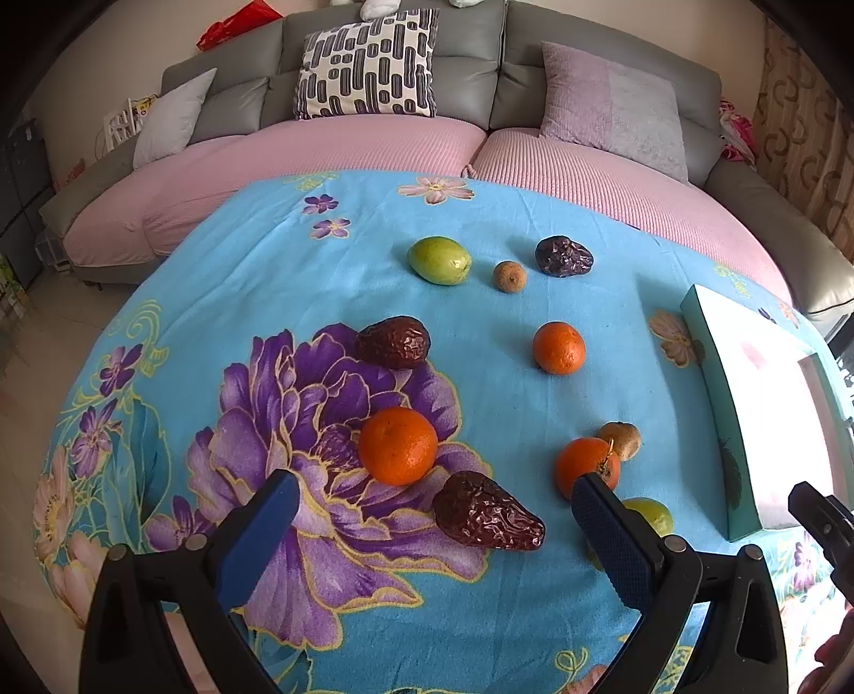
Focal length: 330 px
[request] Determine whether the small round brown fruit at column 510, row 276 is wider than 1 cm.
[reply] Yep.
[request] I need to know which of the wrinkled brown date at column 483, row 518 and the green mango-like fruit at column 439, row 260 is farther from the camera.
[reply] The green mango-like fruit is farther.
[request] Compute the depth of the dark date at column 564, row 257 in camera coordinates. Answer in centimeters.
[reply] Depth: 24.3 cm.
